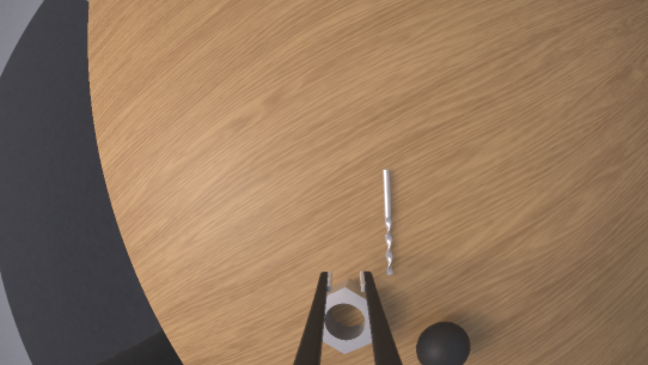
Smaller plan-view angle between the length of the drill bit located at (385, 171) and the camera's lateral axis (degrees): 88
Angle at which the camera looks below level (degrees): 77
